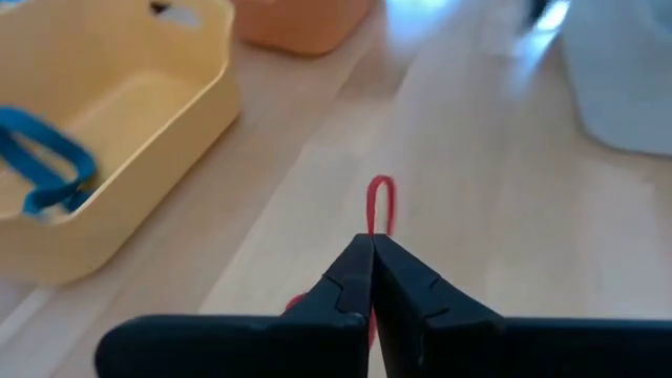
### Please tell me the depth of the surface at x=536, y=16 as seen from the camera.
approx. 0.353 m

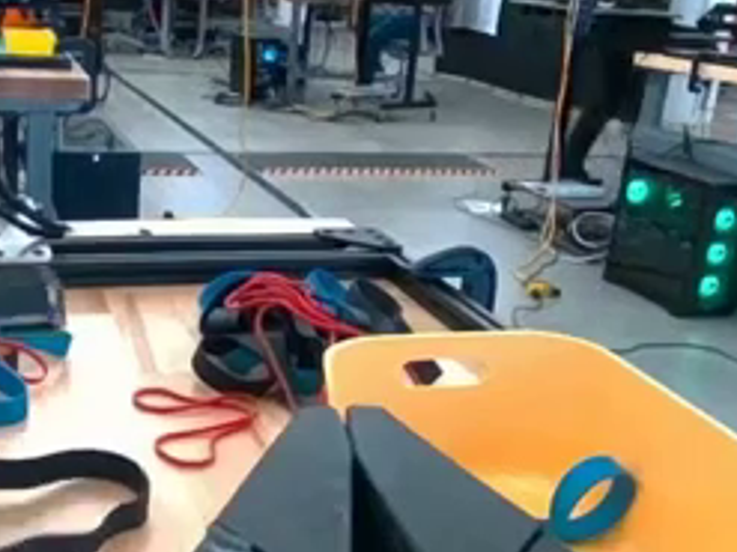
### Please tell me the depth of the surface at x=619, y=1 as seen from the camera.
approx. 3.780 m

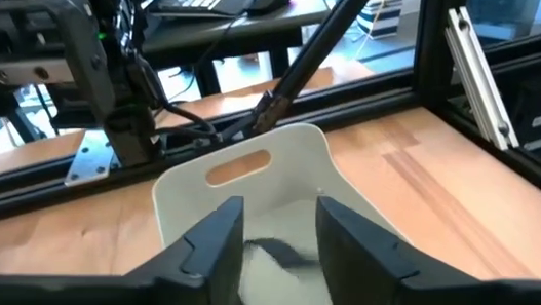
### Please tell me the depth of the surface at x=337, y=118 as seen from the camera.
approx. 0.394 m

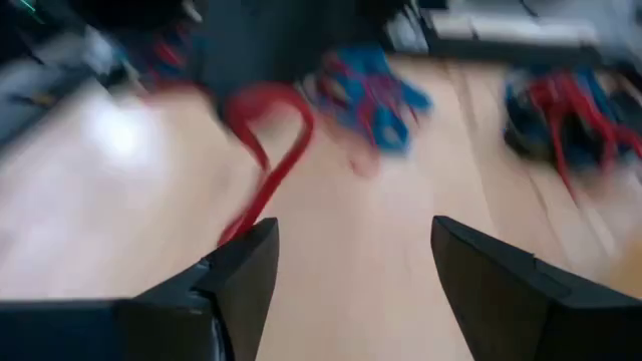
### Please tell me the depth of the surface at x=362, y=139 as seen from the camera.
approx. 0.350 m

